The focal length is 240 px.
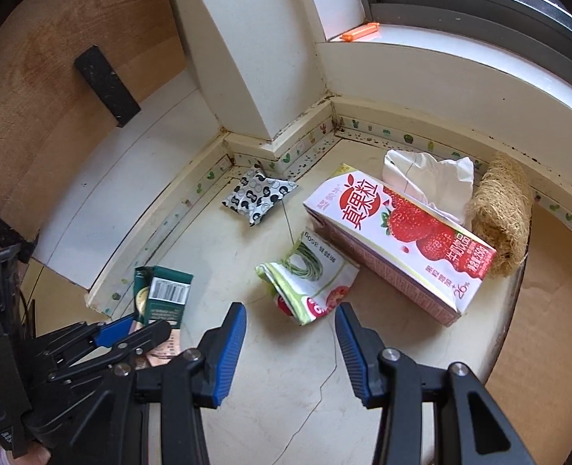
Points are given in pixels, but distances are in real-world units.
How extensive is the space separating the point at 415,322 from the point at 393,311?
1.7 cm

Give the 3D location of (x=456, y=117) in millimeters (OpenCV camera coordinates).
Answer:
(153, -106, 161)

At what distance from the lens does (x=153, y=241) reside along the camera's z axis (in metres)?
0.24

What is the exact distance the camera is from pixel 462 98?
0.467ft

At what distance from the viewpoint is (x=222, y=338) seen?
8.7 centimetres

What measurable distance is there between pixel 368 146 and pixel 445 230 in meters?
0.14

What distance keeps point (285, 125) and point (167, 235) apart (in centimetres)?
17.6

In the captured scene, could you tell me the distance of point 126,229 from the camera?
226mm

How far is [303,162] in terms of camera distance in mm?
242

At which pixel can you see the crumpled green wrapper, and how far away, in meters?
(309, 277), 0.176 meters

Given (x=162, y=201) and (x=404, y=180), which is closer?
(x=404, y=180)

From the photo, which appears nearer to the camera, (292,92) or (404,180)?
(404,180)

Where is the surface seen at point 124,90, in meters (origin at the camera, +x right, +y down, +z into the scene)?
(-0.121, -0.108, 0.129)

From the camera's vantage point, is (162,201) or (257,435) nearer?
(257,435)

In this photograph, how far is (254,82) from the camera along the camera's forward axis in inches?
7.01

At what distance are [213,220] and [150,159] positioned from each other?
0.10 metres

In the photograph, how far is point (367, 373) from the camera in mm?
66

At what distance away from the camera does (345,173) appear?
17.2 centimetres
